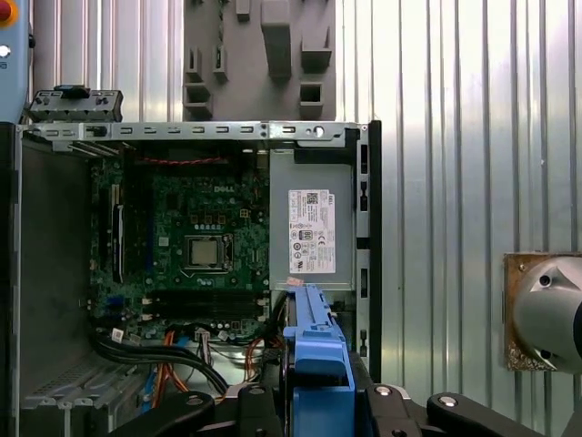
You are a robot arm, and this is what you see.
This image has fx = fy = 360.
Q: Is the surface at [31, 247] located more distant from the camera compared to the surface at [279, 307]?
A) No B) Yes
A: A
Q: How far away from the viewer does the surface at [139, 292] sit?
A) 11cm B) 99cm C) 48cm D) 23cm
A: C
Q: I'm trying to figure out if the surface at [256, 158] or the surface at [566, 379] is closer to the camera. Which?
A) the surface at [566, 379] B) the surface at [256, 158]
A: B
Q: Give the depth of the surface at [396, 239] relative to the camera.
A) 49cm B) 5cm C) 10cm D) 23cm
A: A
Q: How far from the surface at [279, 307] is the surface at [256, 158]?
A) 19cm B) 30cm C) 8cm D) 13cm
A: A
Q: Judge whether the surface at [125, 366] lies more than 30cm away from the camera.
A) No B) Yes
A: B
Q: How far is the surface at [566, 379] from the surface at [139, 292]?
A) 19cm B) 59cm C) 33cm
A: B
Q: How far is the surface at [31, 247] to the surface at [125, 366]?
A) 11cm B) 18cm
A: B
